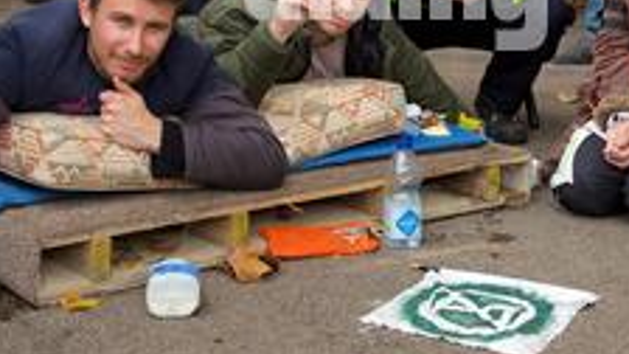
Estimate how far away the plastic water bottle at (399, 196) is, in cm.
415.2
